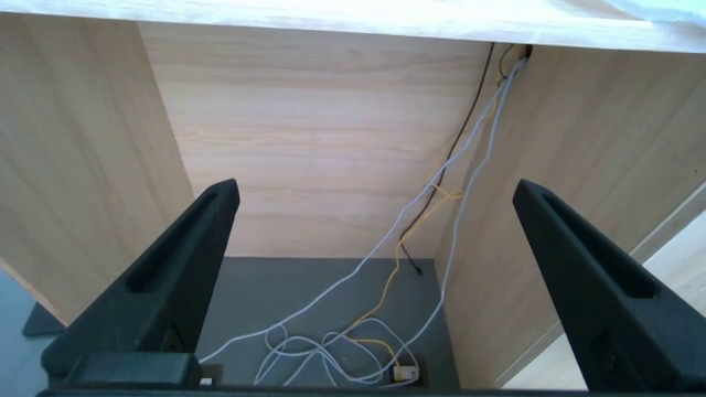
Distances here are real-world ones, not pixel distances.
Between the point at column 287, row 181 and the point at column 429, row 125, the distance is 38.3cm.
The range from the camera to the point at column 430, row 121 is 85.0cm.
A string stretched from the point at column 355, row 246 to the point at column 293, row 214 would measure 23.3cm.
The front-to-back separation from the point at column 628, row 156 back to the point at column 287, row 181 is 48.4cm.
